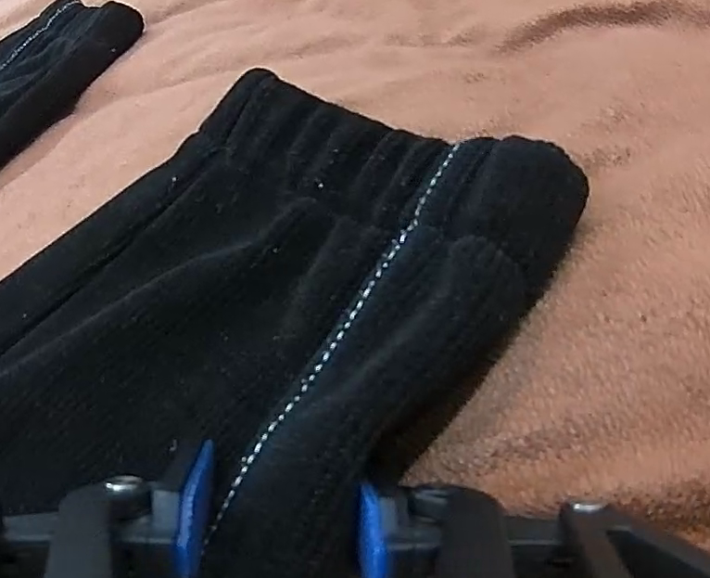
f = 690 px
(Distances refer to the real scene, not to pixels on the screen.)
### need distance the spot at pixel (481, 246) to the spot at pixel (290, 534)
Tell me briefly.
Roughly 2.9 in in a straight line.

### Do you think the spot at pixel (318, 304) or the spot at pixel (673, 319) is closer to the camera? Answer in a sentence.
The spot at pixel (673, 319) sits closer.

### Where along the depth axis is the spot at pixel (67, 381), counting from the camera? Tell me briefly.
6.8 in.

